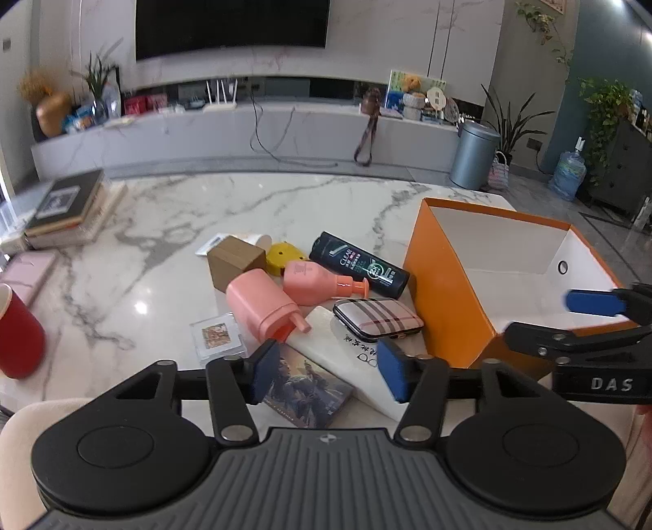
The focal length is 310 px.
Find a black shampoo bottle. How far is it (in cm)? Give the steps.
Pixel: (359, 264)
Edge pixels: (313, 244), (404, 288)
Span in pixels = √((404 - 313)² + (288 - 244)²) = 101 px
Physical span ≈ 13.7 cm
Depth = focal length × physical span / span in pixels = 310 × 13.7 / 101 = 42.0 cm
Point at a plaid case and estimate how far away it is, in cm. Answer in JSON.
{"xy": [377, 318], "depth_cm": 29.8}
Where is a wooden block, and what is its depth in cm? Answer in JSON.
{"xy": [234, 261], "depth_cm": 33.3}
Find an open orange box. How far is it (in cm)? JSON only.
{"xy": [448, 285], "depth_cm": 29.0}
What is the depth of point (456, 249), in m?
0.416
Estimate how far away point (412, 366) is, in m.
0.106
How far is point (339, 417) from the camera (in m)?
0.263
